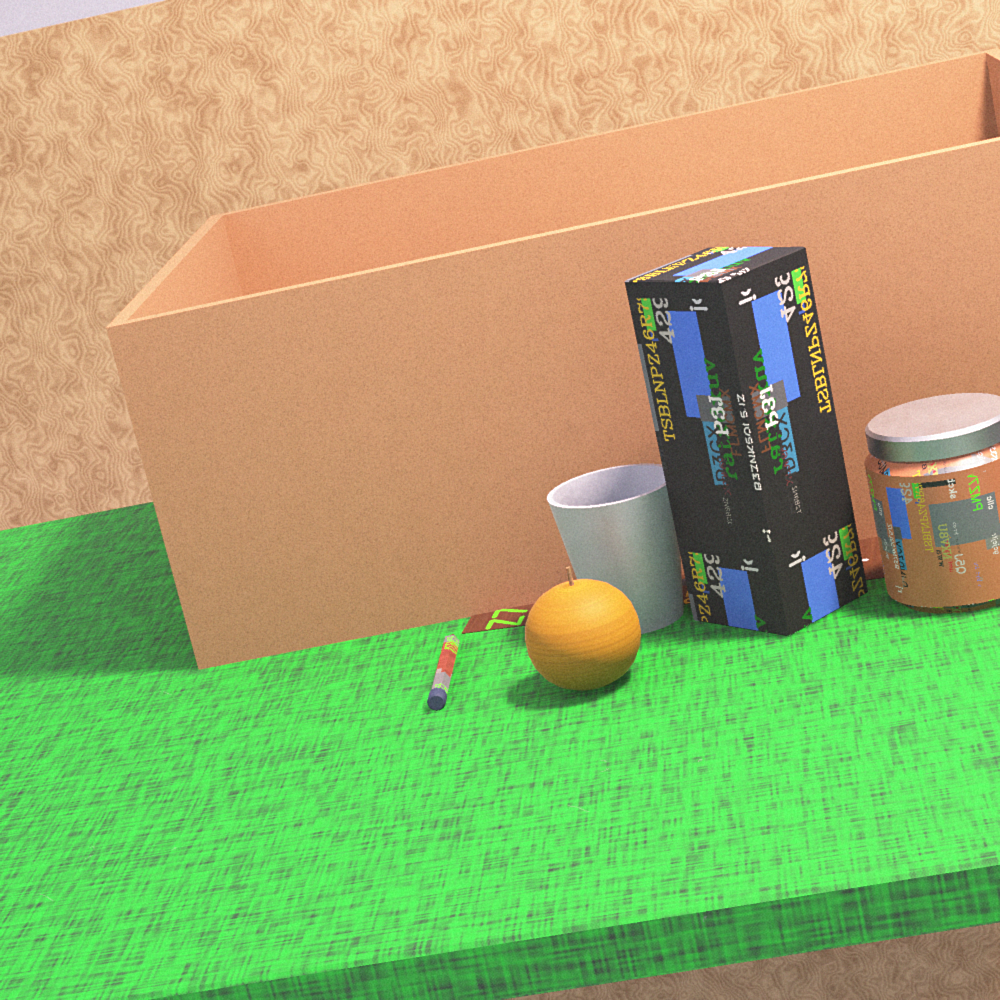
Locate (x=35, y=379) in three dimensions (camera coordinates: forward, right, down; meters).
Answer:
(2.036, -0.418, -0.109)

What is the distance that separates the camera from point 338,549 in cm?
137.0

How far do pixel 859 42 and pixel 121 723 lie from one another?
3.032 ft

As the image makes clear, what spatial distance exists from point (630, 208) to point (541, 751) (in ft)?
2.129

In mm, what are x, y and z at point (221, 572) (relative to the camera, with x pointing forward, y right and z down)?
(1376, -170, 44)

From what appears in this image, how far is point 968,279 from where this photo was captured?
1.310m

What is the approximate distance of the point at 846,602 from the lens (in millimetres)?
1256

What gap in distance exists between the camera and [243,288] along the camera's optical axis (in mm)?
1722

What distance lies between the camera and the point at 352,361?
1336mm

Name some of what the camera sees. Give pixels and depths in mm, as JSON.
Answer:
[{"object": "jar", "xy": [938, 501], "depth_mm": 1187}, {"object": "cup", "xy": [624, 537], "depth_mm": 1259}]

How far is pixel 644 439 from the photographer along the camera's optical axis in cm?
134.4

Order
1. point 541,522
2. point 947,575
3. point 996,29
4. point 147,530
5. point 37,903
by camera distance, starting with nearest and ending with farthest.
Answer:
1. point 37,903
2. point 947,575
3. point 541,522
4. point 147,530
5. point 996,29

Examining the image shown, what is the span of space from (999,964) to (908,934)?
4.091ft

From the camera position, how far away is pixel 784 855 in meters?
0.982

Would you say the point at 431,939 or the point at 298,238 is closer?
the point at 431,939

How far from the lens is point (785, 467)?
47.89 inches

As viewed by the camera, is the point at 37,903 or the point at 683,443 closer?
the point at 37,903

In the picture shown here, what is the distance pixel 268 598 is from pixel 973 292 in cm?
45.9
